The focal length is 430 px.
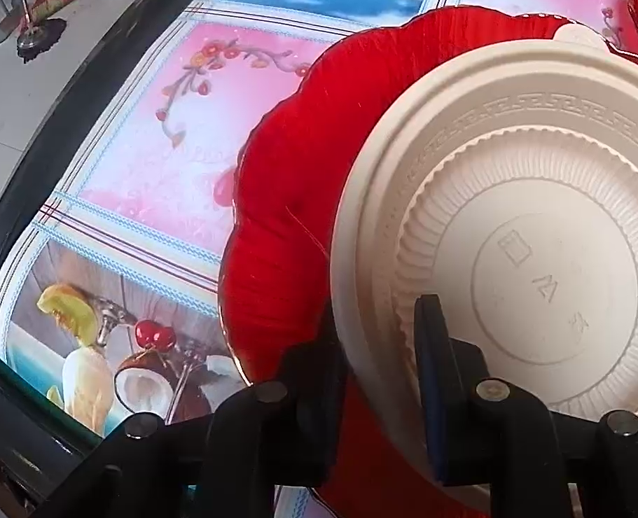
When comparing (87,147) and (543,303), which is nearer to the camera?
(543,303)

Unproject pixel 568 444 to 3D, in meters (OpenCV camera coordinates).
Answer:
(0.045, 0.037, 0.067)

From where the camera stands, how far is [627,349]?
125mm

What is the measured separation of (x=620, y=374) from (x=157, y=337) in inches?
6.66

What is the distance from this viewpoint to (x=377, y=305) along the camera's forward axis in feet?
0.346

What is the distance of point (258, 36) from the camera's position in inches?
8.32

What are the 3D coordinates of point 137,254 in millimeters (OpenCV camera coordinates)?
(-76, 0, 169)

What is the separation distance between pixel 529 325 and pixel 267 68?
0.169m

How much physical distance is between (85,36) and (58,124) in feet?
5.194

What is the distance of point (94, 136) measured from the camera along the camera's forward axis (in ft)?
0.644

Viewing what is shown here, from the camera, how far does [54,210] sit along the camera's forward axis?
0.593 ft

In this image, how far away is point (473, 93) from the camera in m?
0.117

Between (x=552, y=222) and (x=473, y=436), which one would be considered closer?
(x=473, y=436)

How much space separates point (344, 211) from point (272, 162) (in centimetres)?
3.4

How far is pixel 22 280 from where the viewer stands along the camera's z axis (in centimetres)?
16.5

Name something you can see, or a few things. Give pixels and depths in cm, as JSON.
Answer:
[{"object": "upturned beige bowl", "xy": [551, 256], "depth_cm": 13.8}]

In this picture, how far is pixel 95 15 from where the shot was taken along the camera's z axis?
1.391 meters

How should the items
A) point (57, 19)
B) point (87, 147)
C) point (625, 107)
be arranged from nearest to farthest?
point (625, 107) < point (87, 147) < point (57, 19)
